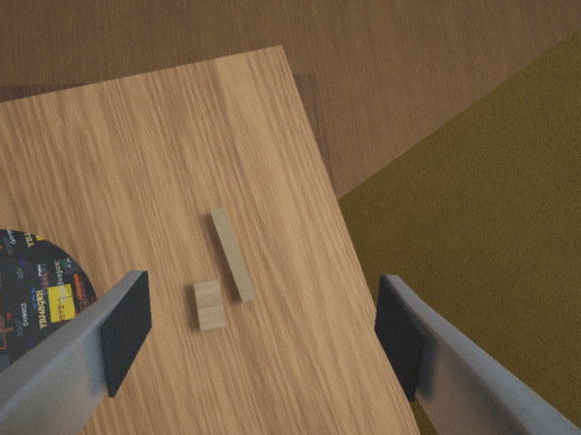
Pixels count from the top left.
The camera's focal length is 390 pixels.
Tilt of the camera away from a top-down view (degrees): 17
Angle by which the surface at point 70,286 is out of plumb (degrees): 65
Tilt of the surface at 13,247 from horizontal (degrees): 27
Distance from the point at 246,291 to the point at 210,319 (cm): 4.8
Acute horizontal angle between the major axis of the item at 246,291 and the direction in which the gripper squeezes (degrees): 68
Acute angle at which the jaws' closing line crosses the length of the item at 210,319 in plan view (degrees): 79
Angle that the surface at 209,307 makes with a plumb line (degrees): 90
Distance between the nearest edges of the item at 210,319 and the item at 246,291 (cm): 1.6
